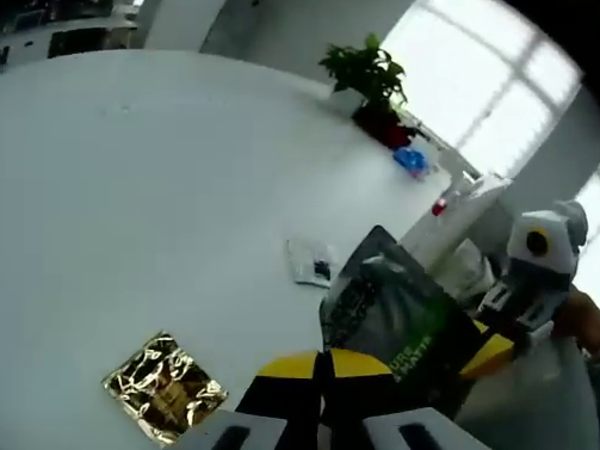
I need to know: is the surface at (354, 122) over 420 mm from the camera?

Yes

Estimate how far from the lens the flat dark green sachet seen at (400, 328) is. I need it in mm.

The camera is 141 mm from the flat dark green sachet seen at (400, 328).

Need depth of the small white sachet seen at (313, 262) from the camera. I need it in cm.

It's about 26.6 cm away.

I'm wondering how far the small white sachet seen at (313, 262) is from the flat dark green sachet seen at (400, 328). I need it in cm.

Looks like 13.6 cm.

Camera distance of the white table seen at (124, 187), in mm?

About 214 mm.

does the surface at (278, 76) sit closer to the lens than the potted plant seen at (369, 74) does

No

